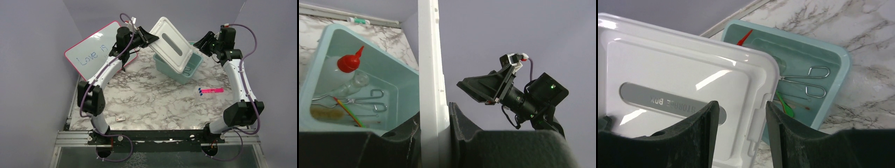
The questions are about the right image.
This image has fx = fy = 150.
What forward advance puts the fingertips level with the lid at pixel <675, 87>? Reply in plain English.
About 5.9 centimetres, forward only.

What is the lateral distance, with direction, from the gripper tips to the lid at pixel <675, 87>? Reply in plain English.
10.1 centimetres left, approximately.

